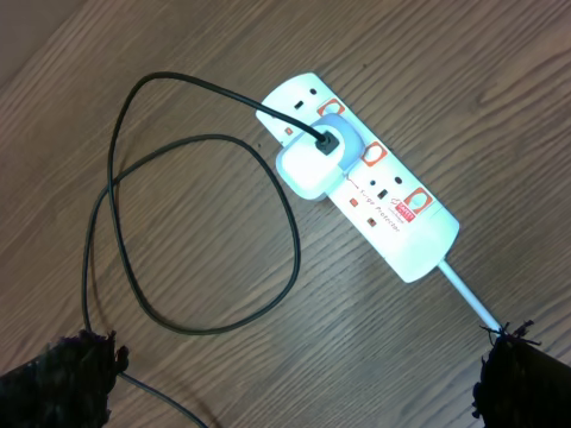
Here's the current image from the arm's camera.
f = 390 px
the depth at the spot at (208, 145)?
39.4 centimetres
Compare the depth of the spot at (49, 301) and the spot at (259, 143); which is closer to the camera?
The spot at (259, 143)
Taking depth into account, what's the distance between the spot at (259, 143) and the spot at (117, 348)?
26.1 centimetres
